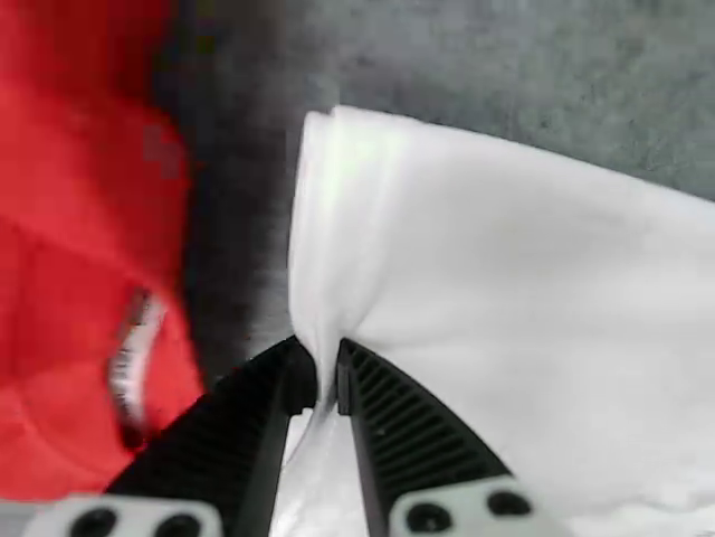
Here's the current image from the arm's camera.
How much depth separates the point at column 502, row 94 from the point at column 237, row 316?
A: 3.2 centimeters
B: 1.5 centimeters
Answer: A: 3.2 centimeters
What's the camera's distance to the point at column 620, row 244?
A: 9.5 centimeters
B: 13.5 centimeters
Answer: B: 13.5 centimeters
Where along the depth axis is the point at column 622, row 58, counting from the camera?
A: 11.6 centimeters
B: 6.4 centimeters
Answer: A: 11.6 centimeters
Camera-to-point at column 486, row 223 range?
A: 94.4 centimeters
B: 25.4 centimeters
C: 13.2 centimeters
D: 48.9 centimeters
Answer: C: 13.2 centimeters
How far is the point at column 327, row 119 from where the picture was taken?
A: 2.3 centimeters
B: 12.1 centimeters
C: 4.0 centimeters
D: 7.0 centimeters
Answer: B: 12.1 centimeters
How far from the point at column 620, row 244 is the point at column 502, row 94?
A: 5.2 centimeters
B: 20.2 centimeters
C: 10.3 centimeters
Answer: A: 5.2 centimeters
Give me the range from the camera to the point at column 247, row 141.
A: 23.2 centimeters
B: 6.7 centimeters
C: 12.5 centimeters
Answer: C: 12.5 centimeters
dist the point at column 622, row 58 to the point at column 486, row 223?
A: 21.3 centimeters
B: 10.0 centimeters
C: 2.2 centimeters
D: 4.7 centimeters
Answer: D: 4.7 centimeters
